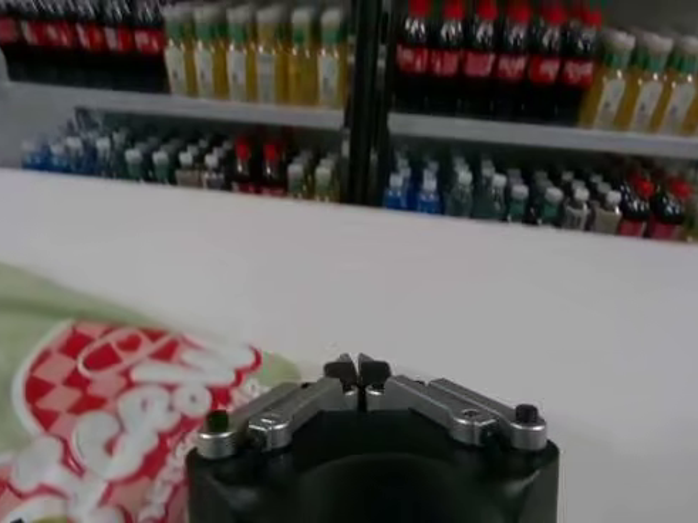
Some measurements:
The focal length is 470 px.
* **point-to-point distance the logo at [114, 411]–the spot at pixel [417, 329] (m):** 0.171
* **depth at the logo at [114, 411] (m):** 0.183
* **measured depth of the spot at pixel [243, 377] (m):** 0.218
